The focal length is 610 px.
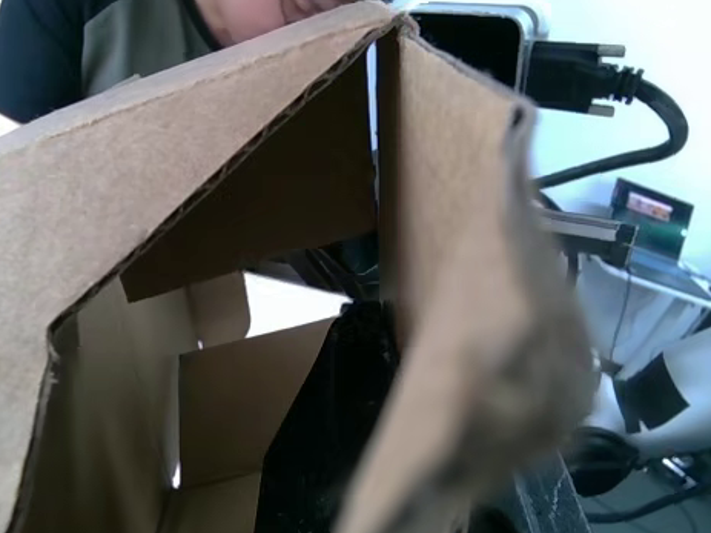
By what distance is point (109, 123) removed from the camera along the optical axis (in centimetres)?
5.3

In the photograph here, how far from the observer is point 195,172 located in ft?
0.173

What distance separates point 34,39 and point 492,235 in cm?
88.8

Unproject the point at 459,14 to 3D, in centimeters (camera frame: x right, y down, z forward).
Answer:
(3.4, -8.2, 19.8)

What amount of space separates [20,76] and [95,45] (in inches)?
4.13

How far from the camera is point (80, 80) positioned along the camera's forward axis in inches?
31.81

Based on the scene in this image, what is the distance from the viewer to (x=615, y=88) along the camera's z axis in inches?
7.57

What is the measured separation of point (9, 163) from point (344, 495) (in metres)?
0.047

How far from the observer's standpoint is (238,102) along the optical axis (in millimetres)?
55

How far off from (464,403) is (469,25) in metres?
0.171

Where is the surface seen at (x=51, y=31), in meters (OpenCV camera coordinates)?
(-0.400, -0.309, 0.778)

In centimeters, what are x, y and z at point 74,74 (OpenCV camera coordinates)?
(-37.9, -25.9, 79.9)

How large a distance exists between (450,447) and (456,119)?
34 millimetres

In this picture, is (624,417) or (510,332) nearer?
(510,332)

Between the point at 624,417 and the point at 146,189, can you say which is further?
the point at 624,417

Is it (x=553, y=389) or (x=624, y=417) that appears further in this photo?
(x=624, y=417)

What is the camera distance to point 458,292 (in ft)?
0.204

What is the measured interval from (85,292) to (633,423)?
385 mm

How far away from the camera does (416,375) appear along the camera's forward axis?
6.2cm

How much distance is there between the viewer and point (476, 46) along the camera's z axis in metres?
0.200

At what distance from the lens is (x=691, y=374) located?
365 mm
